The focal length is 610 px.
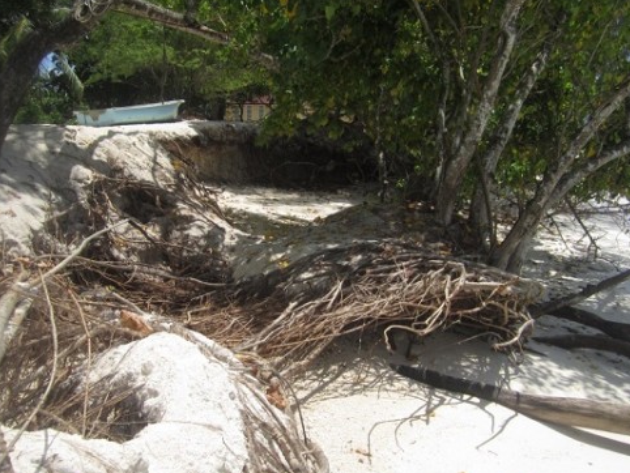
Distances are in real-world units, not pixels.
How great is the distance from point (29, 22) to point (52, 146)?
18.0 ft

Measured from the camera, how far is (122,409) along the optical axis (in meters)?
2.89

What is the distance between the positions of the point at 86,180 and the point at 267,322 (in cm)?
267

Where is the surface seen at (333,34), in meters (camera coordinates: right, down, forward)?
(0.18, -1.90, 5.78)

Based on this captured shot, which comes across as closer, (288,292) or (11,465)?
(11,465)

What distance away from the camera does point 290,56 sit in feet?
17.9

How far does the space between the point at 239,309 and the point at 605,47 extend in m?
4.04

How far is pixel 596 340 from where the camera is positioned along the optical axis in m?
5.26

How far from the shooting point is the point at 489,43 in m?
6.37

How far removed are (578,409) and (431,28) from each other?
4127 millimetres

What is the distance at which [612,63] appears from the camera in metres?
5.91

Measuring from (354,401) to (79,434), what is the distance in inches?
79.4

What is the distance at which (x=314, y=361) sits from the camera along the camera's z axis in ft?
14.8

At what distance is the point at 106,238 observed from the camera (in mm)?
5799

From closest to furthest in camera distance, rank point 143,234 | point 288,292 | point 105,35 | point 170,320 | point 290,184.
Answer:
point 170,320
point 288,292
point 143,234
point 290,184
point 105,35

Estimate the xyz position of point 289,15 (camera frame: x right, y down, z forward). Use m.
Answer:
(-0.21, -1.85, 5.13)

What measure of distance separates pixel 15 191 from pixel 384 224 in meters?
3.53

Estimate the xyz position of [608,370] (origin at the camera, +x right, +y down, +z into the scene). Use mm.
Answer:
(2397, 1095, 5025)

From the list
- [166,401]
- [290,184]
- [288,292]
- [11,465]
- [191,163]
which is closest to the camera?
[11,465]

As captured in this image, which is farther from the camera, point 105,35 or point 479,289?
point 105,35

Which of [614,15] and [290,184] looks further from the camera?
[290,184]

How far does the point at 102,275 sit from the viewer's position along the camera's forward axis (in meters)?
5.34

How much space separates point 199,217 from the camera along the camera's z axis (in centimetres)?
652
